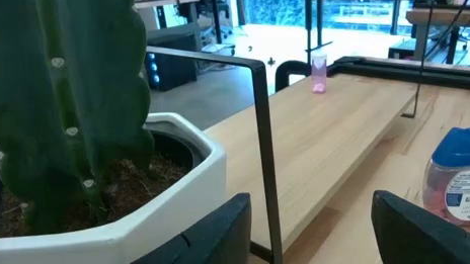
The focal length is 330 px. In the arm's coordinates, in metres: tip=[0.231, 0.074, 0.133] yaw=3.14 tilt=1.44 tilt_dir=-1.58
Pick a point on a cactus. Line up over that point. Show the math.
Cactus: pixel (49, 28)
Going straight down, the gripper lands: below the picture
Offset right in the picture ≈ -0.088 m
Offset up in the picture ≈ 0.029 m
Picture right, in the arm's axes = (cos(yaw), sin(yaw)) = (cos(3.14), sin(3.14)) = (-1.000, 0.002)
Picture up, in the arm's axes = (-sin(yaw), cos(yaw)) = (-0.002, -1.000)
Move = offset right × picture right + offset up × picture up = -0.088 × (-1.000, 0.002) + 0.029 × (-0.002, -1.000) = (0.088, -0.029) m
Goal = tip + move = (0.231, 0.074) + (0.088, -0.029) = (0.319, 0.045) m
Length of the move = √(0.088² + (-0.029)²) = 0.093 m
Lined up before the move (within 0.02 m)? 0.093 ≥ 0.02, so no
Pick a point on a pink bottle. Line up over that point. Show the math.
Pink bottle: pixel (319, 57)
Going straight down, the gripper lands: below the picture
Offset right in the picture ≈ 0.051 m
Offset up in the picture ≈ 0.441 m
Picture right, in the arm's axes = (cos(yaw), sin(yaw)) = (cos(3.14), sin(3.14)) = (-1.000, 0.002)
Picture up, in the arm's axes = (-sin(yaw), cos(yaw)) = (-0.002, -1.000)
Move = offset right × picture right + offset up × picture up = 0.051 × (-1.000, 0.002) + 0.441 × (-0.002, -1.000) = (-0.052, -0.441) m
Goal = tip + move = (0.231, 0.074) + (-0.052, -0.441) = (0.179, -0.367) m
Length of the move = √((-0.052)² + (-0.441)²) = 0.444 m
Lined up before the move (within 0.02 m)? 0.444 ≥ 0.02, so no
